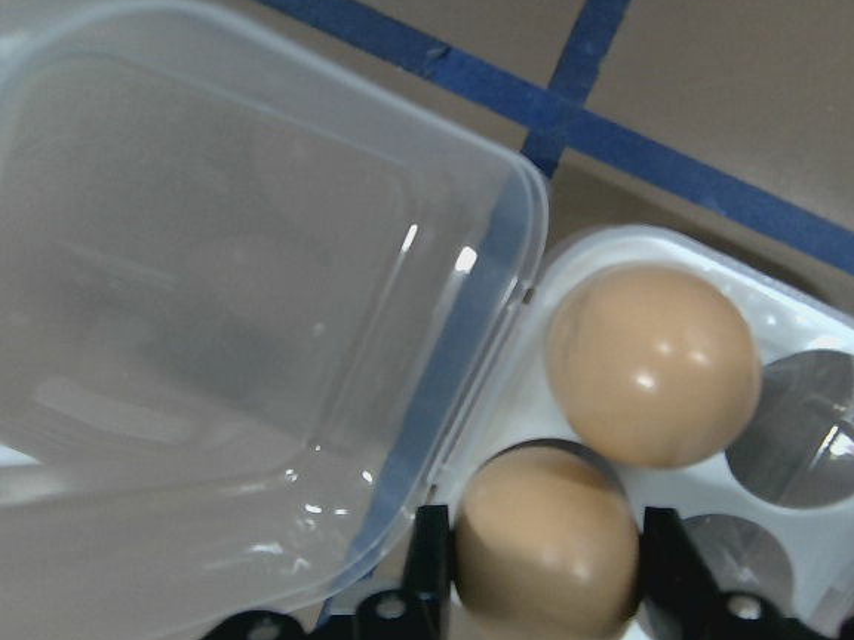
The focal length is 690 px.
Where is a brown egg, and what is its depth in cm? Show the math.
Position in the image: (654, 363)
Edges: (546, 365), (759, 365)
Span in the image = 759 - 546 = 213 px
Actual span ≈ 4.0 cm
Depth = focal length × actual span / span in the image = 690 × 4.0 / 213 = 13.0 cm
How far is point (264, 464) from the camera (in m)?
0.19
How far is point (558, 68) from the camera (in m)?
0.17
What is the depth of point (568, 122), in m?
0.17
